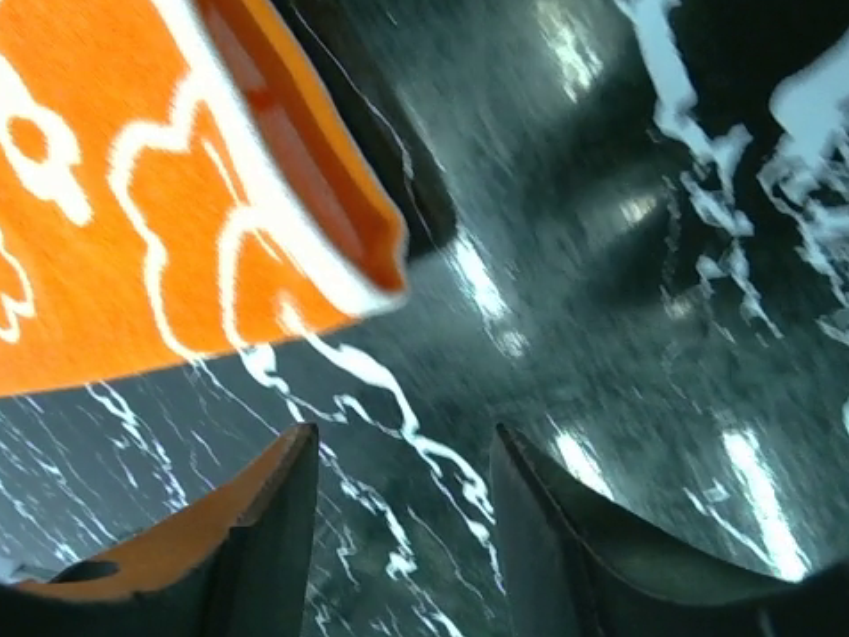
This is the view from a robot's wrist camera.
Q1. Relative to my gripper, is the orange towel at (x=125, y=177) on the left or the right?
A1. Left

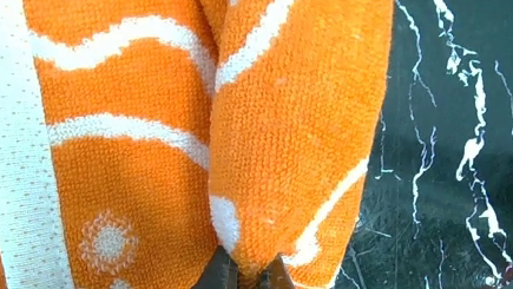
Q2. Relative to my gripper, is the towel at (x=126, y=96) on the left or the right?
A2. Left

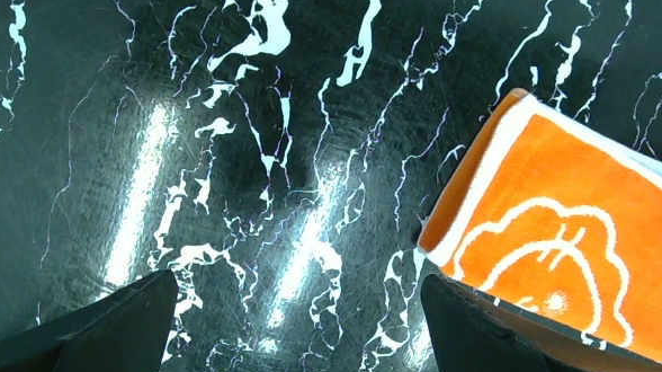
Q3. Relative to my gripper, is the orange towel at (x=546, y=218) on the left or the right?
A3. Right

